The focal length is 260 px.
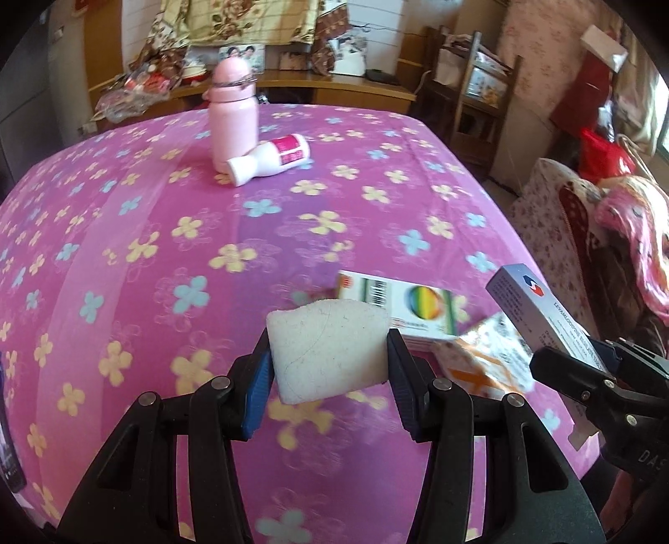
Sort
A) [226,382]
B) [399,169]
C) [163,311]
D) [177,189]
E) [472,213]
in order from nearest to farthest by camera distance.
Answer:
[226,382], [163,311], [177,189], [472,213], [399,169]

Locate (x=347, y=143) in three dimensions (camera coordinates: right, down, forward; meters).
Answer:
(0.030, -0.242, 0.435)

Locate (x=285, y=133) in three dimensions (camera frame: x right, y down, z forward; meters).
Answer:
(-0.088, -0.269, 0.438)

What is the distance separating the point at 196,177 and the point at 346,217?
0.752 ft

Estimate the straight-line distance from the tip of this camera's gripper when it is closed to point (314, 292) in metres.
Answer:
0.102

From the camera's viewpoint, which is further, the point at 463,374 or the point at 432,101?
the point at 432,101

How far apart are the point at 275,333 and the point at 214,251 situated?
18.1 centimetres

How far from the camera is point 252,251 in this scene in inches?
9.85

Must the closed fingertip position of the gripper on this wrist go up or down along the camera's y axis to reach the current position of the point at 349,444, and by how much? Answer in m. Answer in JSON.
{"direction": "down", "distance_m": 0.086}

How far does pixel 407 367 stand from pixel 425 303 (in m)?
0.126

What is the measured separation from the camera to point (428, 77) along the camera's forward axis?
117.2 centimetres

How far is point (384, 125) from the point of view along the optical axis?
537 millimetres

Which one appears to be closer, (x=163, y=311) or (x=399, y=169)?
(x=163, y=311)

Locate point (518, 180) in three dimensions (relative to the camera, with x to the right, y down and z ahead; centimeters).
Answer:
(119.7, -59.8, 124.8)

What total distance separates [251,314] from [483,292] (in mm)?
243

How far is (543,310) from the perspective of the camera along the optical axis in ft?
0.331

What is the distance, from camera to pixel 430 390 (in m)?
0.073

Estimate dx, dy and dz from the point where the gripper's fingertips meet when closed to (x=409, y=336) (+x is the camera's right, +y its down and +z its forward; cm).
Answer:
(6.0, 1.3, 5.5)

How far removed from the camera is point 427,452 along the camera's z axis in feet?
0.496

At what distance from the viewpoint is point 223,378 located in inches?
3.04

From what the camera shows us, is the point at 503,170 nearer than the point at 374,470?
No

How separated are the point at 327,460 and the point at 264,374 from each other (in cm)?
11.0

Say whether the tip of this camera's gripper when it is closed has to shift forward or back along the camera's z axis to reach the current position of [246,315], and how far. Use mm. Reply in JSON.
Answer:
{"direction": "forward", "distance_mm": 77}

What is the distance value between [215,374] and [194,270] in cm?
10.7

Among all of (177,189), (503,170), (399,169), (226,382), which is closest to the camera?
(226,382)

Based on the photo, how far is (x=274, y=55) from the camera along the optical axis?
106.6 cm

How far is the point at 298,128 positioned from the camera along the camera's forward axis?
458 millimetres
